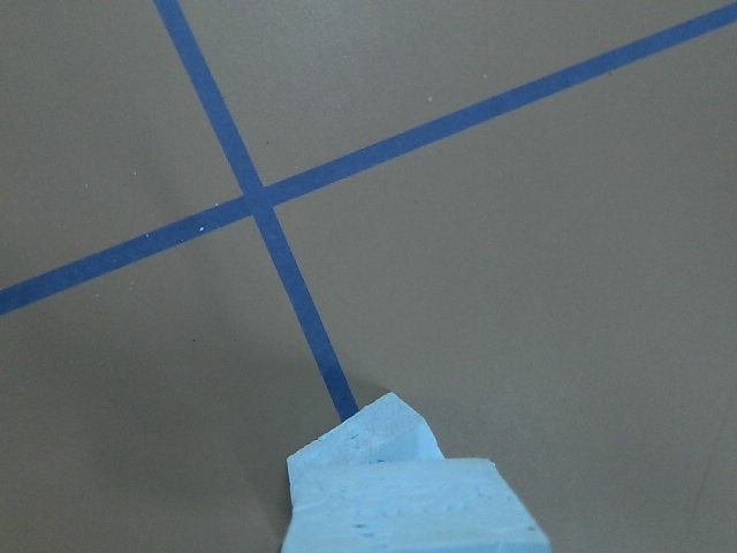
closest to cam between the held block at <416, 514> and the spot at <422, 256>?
held block at <416, 514>

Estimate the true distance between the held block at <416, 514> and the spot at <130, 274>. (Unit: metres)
0.164

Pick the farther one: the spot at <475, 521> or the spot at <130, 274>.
spot at <130, 274>

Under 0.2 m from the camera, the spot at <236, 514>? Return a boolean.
false

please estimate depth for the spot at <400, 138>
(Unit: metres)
0.265

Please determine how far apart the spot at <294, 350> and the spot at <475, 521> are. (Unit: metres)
0.128

